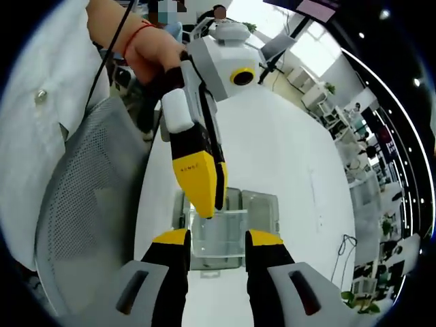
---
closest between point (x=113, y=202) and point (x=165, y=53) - point (x=165, y=53)
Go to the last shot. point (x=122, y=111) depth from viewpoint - 7.2 inches
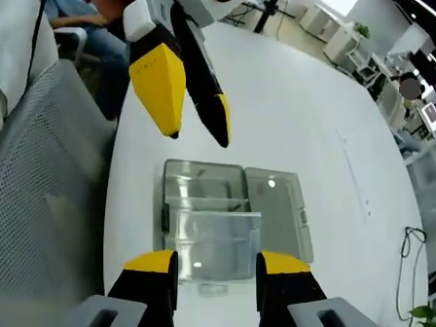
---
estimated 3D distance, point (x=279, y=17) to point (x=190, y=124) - 181.5 inches
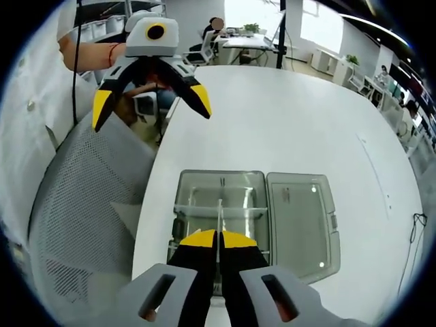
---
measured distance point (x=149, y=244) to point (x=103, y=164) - 5.9 inches
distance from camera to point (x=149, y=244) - 7.1 inches
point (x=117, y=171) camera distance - 8.2 inches
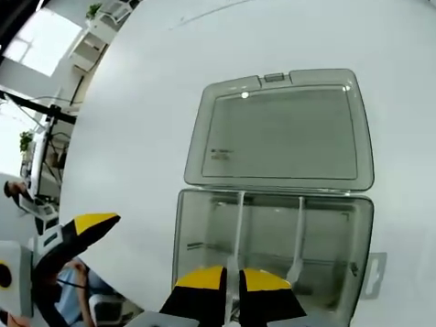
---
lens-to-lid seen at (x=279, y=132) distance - 6.4 inches
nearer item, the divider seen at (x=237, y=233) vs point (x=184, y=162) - the divider seen at (x=237, y=233)
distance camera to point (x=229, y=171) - 6.8 inches
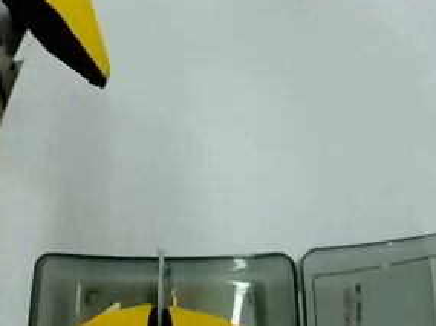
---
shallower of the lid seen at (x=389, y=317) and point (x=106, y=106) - the lid seen at (x=389, y=317)
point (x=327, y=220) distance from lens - 7.5 inches
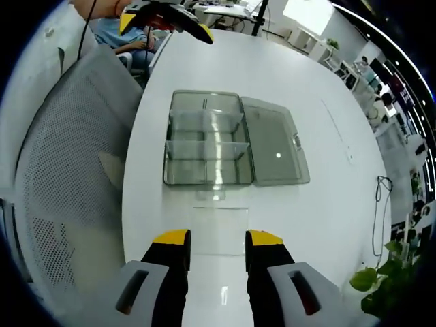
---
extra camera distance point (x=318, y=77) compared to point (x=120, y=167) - 10.4 inches
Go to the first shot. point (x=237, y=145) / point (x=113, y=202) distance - 13.4 inches
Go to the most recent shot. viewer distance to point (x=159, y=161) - 8.5 inches
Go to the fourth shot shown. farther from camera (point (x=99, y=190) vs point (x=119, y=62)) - point (x=119, y=62)
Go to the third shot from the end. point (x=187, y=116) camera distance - 10.2 inches
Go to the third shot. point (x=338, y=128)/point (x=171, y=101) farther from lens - point (x=171, y=101)
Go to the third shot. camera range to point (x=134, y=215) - 8.6 inches
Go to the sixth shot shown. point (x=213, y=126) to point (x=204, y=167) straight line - 2.8 inches
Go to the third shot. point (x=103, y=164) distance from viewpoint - 7.2 inches
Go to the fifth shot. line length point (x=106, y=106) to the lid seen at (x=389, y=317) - 9.1 inches
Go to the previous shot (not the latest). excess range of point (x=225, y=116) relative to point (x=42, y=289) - 4.3 inches
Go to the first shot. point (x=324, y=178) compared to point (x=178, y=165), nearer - point (x=178, y=165)
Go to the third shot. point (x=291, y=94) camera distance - 15.6 inches
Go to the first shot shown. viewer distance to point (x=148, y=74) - 5.0 inches
